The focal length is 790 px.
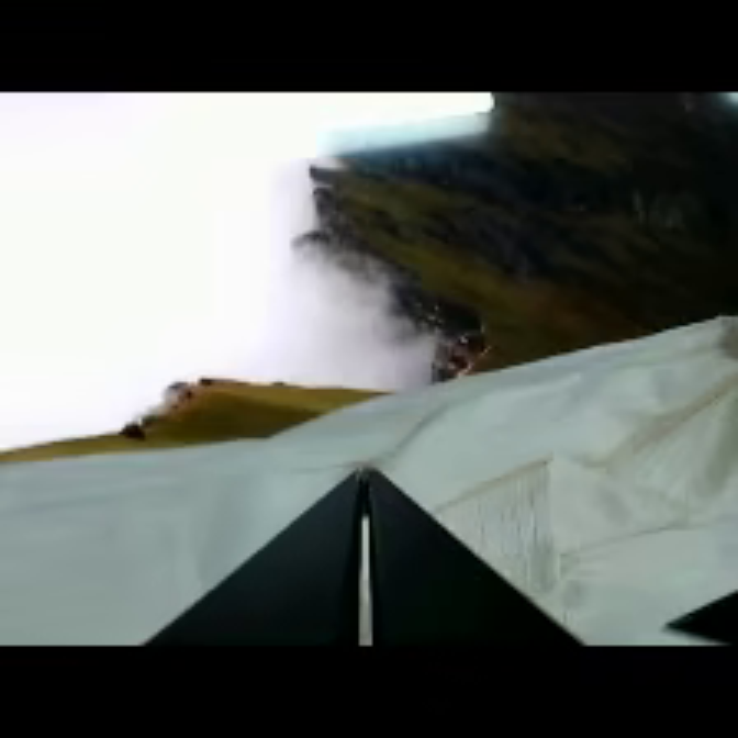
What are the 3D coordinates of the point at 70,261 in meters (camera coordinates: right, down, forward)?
(-0.139, -0.061, 0.404)

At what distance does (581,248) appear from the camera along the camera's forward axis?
48.6 cm

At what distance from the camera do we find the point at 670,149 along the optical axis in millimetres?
503

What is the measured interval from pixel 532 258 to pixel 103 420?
26.4 centimetres

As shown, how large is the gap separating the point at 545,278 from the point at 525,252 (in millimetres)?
20

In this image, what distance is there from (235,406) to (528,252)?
0.655 ft

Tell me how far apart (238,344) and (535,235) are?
0.192 metres

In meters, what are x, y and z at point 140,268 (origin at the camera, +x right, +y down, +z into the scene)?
(-0.105, -0.059, 0.409)

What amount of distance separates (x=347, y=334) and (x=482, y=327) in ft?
0.273

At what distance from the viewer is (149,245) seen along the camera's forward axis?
1.362ft

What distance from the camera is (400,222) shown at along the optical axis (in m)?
0.456

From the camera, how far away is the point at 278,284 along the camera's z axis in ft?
1.426

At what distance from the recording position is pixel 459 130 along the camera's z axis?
1.535 feet

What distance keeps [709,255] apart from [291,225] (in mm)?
273

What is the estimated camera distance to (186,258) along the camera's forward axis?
0.418 metres

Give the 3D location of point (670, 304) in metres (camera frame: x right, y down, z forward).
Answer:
(0.207, -0.049, 0.501)

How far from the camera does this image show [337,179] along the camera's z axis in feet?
1.467

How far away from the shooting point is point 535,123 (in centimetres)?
48.0
